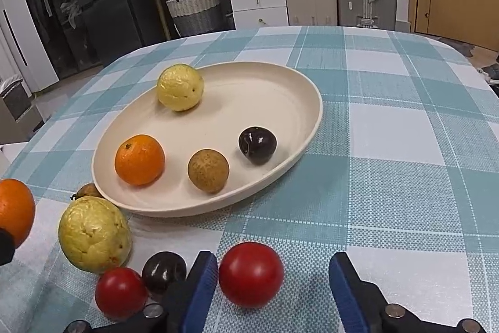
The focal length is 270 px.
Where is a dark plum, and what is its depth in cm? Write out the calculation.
Pixel: (258, 144)
Opposite edges: (244, 130), (271, 157)
Span in the image = sqrt((271 - 244)**2 + (157 - 130)**2) = 38 px
Real span ~ 2.5 cm
Distance from the camera = focal length * real span / span in the image = 270 * 2.5 / 38 = 17.8 cm
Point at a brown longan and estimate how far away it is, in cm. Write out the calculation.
Pixel: (208, 170)
Opposite edges: (189, 160), (227, 180)
Span in the image = sqrt((227 - 189)**2 + (180 - 160)**2) = 43 px
Real span ~ 2.6 cm
Distance from the camera = focal length * real span / span in the image = 270 * 2.6 / 43 = 16.3 cm
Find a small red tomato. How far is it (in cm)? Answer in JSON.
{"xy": [121, 292], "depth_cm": 11.2}
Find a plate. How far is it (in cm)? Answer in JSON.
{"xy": [294, 86], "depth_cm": 22.0}
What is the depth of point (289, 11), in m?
1.31
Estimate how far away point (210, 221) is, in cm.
16.1
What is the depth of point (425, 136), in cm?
18.7
